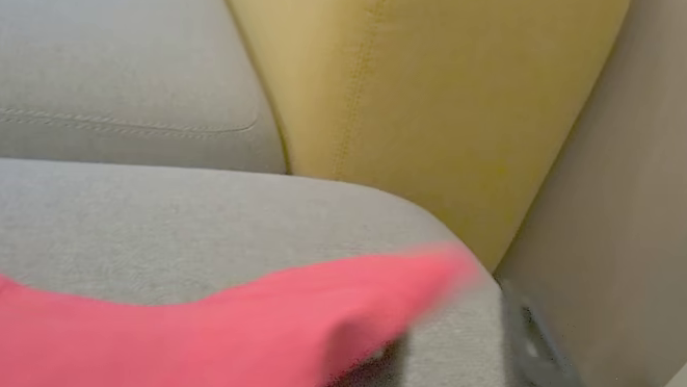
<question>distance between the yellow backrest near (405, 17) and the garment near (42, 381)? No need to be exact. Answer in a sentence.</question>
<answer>I'd say 397 mm.</answer>
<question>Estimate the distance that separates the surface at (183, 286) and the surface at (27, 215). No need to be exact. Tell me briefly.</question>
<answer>Roughly 99 mm.</answer>
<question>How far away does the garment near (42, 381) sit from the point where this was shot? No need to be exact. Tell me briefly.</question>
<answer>Depth: 176 mm.</answer>
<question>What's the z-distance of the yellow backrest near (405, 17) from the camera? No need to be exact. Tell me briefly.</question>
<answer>Close to 473 mm.</answer>
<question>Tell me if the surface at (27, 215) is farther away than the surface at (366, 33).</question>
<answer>No.</answer>
